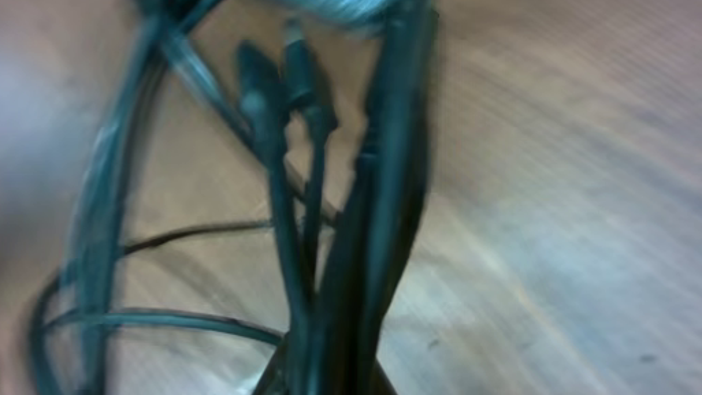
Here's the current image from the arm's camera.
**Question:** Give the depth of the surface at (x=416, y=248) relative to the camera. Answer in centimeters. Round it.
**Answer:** around 27 cm

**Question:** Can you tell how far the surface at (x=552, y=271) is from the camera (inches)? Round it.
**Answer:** around 10 in

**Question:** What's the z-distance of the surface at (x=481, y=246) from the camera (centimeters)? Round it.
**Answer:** around 26 cm

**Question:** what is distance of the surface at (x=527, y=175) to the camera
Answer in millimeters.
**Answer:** around 262 mm

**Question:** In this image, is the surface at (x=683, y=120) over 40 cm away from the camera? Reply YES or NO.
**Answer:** NO

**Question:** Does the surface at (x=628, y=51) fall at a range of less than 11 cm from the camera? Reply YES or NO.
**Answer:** NO

